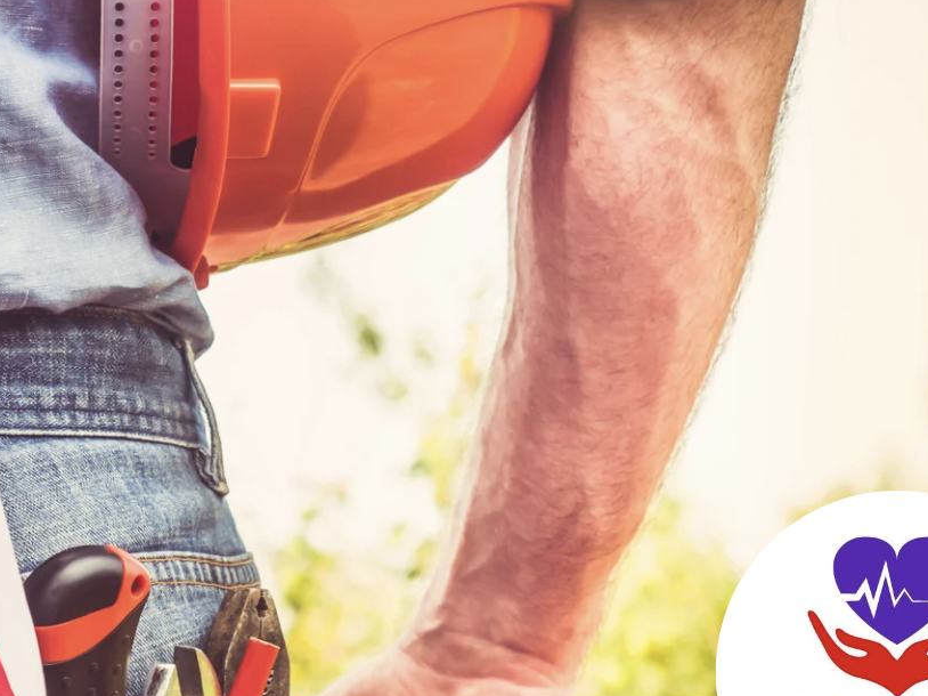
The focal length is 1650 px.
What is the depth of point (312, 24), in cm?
63.9
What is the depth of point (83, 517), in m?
0.612
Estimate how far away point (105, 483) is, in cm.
62.3
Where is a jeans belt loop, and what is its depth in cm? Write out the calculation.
Pixel: (208, 423)
Edge pixels: (187, 339), (220, 495)
Span in the image = √((220 − 187)² + (495 − 339)²) = 159 px
Actual span ≈ 6.6 cm
Depth = focal length × actual span ÷ span in the image = 1650 × 6.6 ÷ 159 = 68.5 cm
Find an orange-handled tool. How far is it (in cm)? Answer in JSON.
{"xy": [87, 644], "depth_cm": 59.5}
